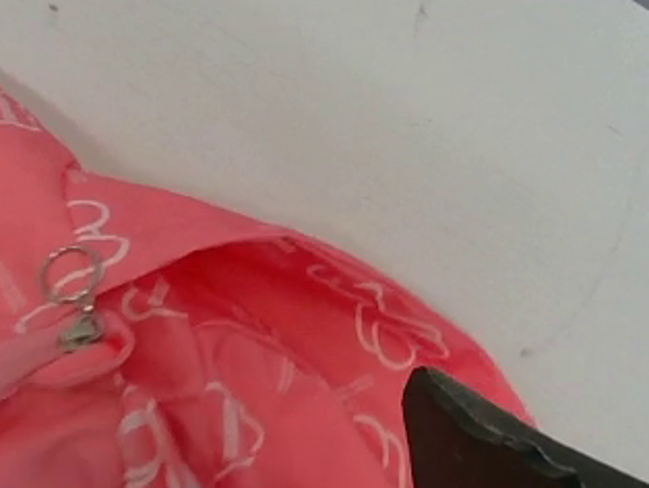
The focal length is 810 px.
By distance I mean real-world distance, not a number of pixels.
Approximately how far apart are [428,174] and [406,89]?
0.04 metres

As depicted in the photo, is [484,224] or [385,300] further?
[484,224]

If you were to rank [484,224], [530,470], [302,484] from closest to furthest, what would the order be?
[530,470], [302,484], [484,224]

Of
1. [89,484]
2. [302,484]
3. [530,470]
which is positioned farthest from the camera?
[302,484]

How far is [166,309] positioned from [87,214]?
0.04m

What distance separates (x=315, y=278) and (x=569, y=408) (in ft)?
0.40

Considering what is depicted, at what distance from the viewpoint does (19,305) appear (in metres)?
0.25

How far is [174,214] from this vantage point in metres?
0.27

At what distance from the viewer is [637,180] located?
15.18 inches

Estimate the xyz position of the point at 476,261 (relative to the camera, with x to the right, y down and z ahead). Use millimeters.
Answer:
(65, 8, 363)

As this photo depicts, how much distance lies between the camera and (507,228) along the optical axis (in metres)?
0.37

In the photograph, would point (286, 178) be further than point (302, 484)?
Yes

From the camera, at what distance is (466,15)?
0.40 m

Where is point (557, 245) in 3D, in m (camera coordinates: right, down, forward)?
(0.101, 0.001, 0.371)

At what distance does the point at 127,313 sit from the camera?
0.809 feet

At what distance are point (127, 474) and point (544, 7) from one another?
300 millimetres

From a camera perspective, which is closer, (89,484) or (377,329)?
(89,484)

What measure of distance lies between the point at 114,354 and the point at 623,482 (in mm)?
170

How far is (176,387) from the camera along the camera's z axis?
0.869 ft

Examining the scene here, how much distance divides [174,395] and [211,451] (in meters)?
0.03

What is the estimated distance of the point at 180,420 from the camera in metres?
0.27

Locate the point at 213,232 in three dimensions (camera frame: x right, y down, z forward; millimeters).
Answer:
(-36, -4, 263)

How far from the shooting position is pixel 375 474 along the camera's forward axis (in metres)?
0.30
